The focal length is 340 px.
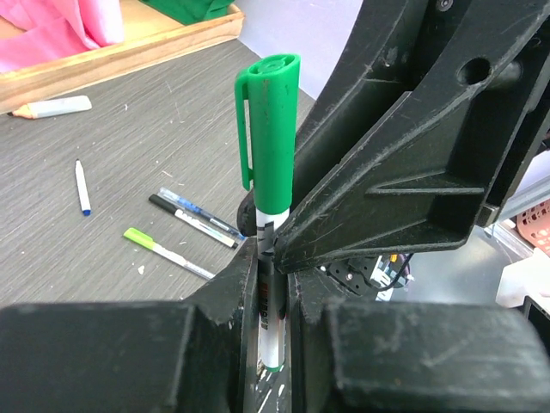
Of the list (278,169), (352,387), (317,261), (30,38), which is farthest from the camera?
(30,38)

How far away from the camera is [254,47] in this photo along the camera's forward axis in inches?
29.48

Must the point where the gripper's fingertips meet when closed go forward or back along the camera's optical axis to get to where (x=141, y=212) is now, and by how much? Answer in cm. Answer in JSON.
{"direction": "forward", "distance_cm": 31.4}

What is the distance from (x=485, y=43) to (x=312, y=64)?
2.283 feet

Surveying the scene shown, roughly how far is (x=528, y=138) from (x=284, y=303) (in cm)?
10.6

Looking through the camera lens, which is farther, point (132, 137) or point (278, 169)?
point (132, 137)

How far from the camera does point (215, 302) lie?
80mm

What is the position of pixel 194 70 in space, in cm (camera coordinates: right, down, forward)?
(-15.3, -26.1, 63.9)

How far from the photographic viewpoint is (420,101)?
0.100m

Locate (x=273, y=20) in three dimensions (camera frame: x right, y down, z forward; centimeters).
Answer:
(-0.3, -40.0, 71.3)

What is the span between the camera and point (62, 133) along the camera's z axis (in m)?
0.474

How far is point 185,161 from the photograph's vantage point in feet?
1.744

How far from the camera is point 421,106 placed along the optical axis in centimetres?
9.9

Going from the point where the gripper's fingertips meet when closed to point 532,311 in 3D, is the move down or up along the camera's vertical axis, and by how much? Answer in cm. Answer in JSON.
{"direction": "down", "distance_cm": 15.8}

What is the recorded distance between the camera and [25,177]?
425mm

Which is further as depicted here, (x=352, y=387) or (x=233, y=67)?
(x=233, y=67)

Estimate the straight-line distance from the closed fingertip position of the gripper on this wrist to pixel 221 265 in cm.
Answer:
33.6

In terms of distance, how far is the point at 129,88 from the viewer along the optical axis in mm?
559

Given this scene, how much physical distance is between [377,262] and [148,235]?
37.2 centimetres

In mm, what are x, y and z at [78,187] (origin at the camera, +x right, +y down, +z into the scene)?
(-261, -28, 443)

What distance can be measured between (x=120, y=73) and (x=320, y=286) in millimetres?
595

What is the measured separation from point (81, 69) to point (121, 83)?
0.070m

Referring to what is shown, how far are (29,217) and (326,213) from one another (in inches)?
17.26

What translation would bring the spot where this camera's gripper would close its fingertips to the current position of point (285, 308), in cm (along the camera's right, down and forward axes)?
(0.6, 1.9, -2.8)

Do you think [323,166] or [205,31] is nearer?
[323,166]

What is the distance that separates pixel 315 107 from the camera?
0.392 ft

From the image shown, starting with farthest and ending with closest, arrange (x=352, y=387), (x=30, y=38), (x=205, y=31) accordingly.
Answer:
(x=205, y=31) > (x=30, y=38) > (x=352, y=387)
